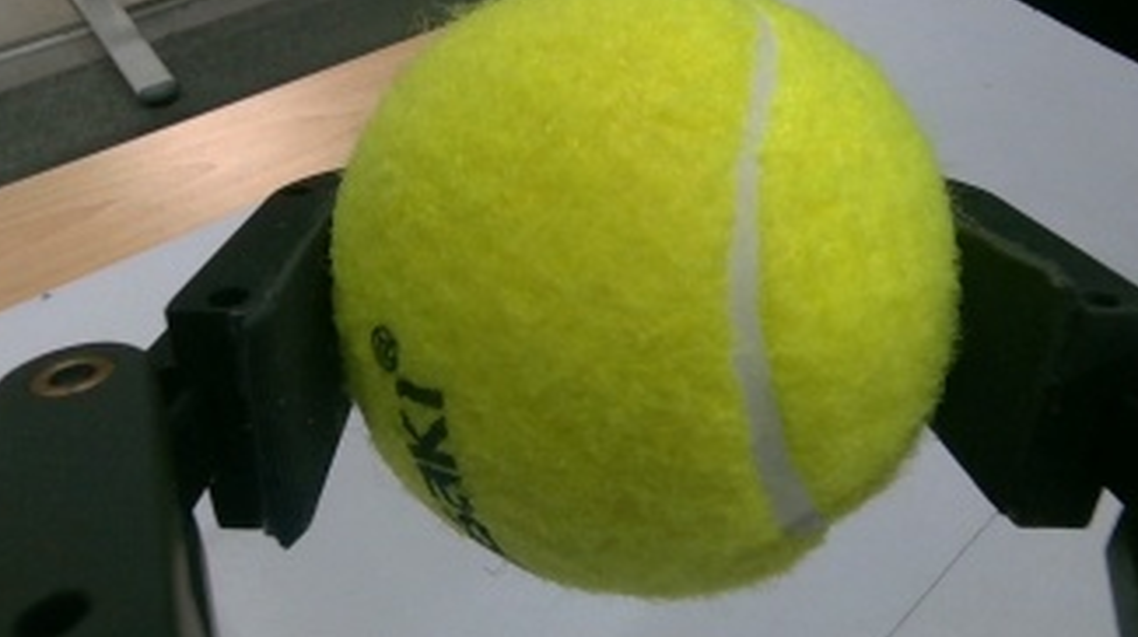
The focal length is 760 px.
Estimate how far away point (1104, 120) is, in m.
0.46
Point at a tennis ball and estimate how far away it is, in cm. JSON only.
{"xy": [642, 239], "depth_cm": 5.0}
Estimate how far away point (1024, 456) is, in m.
0.08
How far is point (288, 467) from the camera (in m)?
0.08
